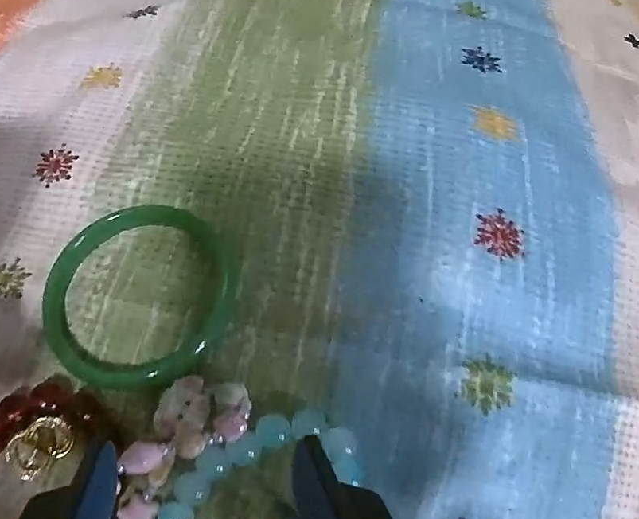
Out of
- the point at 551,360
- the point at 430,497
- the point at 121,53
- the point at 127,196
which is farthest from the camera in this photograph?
the point at 121,53

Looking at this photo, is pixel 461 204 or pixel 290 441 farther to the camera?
pixel 461 204

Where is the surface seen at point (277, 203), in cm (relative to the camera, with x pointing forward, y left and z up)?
(18.9, 1.6, 2.2)

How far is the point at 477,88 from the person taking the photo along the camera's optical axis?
0.23m

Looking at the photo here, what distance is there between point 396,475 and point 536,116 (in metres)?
0.18

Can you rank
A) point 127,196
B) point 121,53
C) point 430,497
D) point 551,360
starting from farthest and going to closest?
point 121,53 → point 127,196 → point 551,360 → point 430,497

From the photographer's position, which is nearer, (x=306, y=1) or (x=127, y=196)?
(x=127, y=196)

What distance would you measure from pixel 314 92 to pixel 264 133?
35 mm

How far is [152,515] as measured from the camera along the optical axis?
0.435 feet

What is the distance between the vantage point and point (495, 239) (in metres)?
0.19

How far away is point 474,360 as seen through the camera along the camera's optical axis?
0.16 meters

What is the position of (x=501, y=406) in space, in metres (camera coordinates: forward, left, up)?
(0.157, -0.066, -0.048)

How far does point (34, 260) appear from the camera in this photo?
17.2 centimetres

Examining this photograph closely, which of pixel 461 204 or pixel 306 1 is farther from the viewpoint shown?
pixel 306 1

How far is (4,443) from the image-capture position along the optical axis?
135 millimetres

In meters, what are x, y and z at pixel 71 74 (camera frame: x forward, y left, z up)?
(0.224, 0.125, 0.104)

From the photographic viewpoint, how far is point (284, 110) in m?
0.21

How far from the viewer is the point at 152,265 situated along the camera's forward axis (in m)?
0.17

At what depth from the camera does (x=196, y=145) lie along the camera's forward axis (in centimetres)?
20.2

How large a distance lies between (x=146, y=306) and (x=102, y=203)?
5.3cm

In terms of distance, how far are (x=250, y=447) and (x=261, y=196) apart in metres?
0.10

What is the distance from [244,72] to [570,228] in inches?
6.50

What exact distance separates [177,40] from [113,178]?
0.10m
